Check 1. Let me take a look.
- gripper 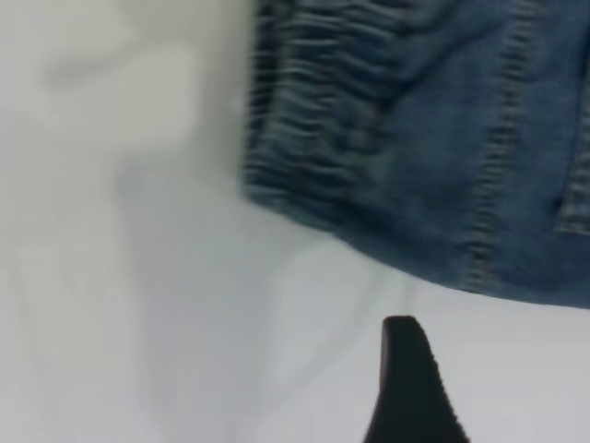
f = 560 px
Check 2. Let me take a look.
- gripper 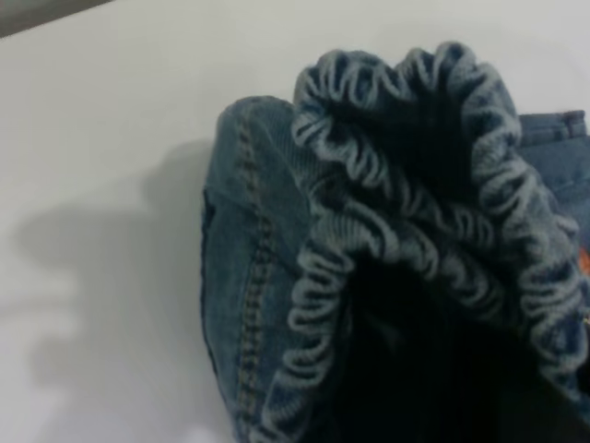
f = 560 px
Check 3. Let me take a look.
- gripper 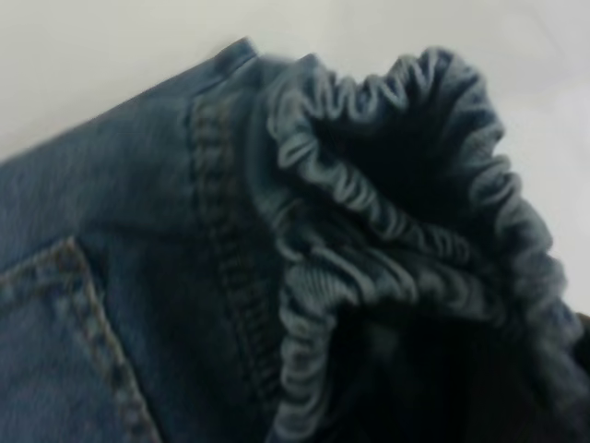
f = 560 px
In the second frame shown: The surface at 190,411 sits 301mm from the camera.
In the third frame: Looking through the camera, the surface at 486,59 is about 295mm away.
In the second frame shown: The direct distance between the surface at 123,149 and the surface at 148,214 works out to 39mm.
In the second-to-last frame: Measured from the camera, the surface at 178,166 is 317mm away.
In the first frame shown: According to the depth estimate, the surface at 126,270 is 246mm from the camera.
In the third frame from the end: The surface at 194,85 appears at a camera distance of 241mm.
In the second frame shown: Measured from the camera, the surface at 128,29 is 326mm away.
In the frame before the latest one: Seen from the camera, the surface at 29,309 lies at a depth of 289mm.
